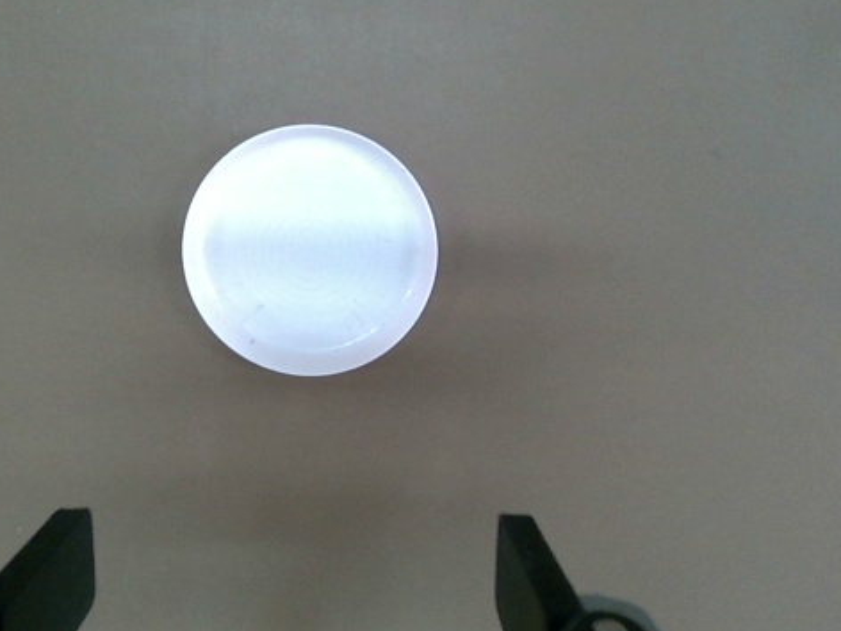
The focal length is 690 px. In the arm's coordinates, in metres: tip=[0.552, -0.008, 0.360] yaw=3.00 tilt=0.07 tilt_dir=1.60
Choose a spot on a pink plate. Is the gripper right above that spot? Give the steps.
Pink plate: at (309, 250)
Going straight down, the gripper lands at: (321, 270)
Gap right in the image ≈ -0.009 m
Gap up in the image ≈ 0.015 m
Image right, in the arm's axes = (cos(yaw), sin(yaw)) = (cos(3.00), sin(3.00)) = (-0.990, 0.141)
Image up, in the arm's axes = (-sin(yaw), cos(yaw)) = (-0.141, -0.990)
Move = gap right · image right + gap up · image up = -0.009 · (-0.990, 0.141) + 0.015 · (-0.141, -0.990) = (0.007, -0.016) m
Goal = tip + move = (0.552, -0.008) + (0.007, -0.016) = (0.559, -0.024) m
Distance to move = √(0.007² + (-0.016)²) = 0.017 m
Lined up (within 0.02 m)? 0.017 < 0.02, so yes
